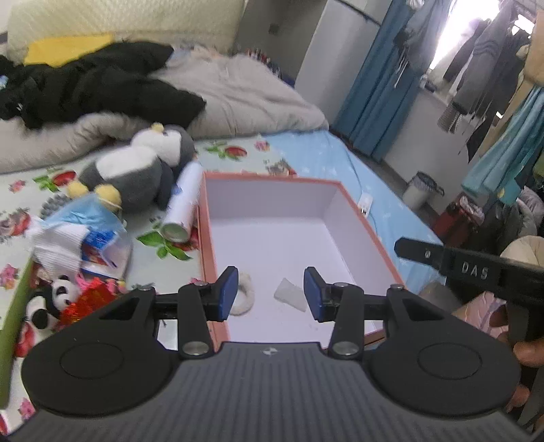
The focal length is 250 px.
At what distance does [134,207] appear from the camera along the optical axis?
0.426 meters

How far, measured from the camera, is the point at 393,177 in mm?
2258

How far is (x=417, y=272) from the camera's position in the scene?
60.1 centimetres

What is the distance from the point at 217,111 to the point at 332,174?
1.372ft

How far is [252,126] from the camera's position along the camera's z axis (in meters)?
0.819

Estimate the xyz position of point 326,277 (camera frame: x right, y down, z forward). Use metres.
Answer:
(0.114, 0.132, 0.500)

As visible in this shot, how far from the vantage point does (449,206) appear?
1422 millimetres

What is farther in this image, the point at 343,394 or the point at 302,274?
the point at 302,274

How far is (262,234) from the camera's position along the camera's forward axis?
21.25 inches

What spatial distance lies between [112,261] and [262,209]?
32.7 cm

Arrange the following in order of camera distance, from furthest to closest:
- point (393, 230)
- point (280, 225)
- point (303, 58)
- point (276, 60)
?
point (276, 60), point (303, 58), point (393, 230), point (280, 225)

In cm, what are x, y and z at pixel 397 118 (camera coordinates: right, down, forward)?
(116.9, -87.8, 202.3)

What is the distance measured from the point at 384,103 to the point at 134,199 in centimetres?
226.1

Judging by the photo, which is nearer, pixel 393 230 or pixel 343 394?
pixel 343 394

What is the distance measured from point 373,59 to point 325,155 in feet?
5.940

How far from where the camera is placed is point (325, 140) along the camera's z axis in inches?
39.46

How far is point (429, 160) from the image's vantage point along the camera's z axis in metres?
1.960
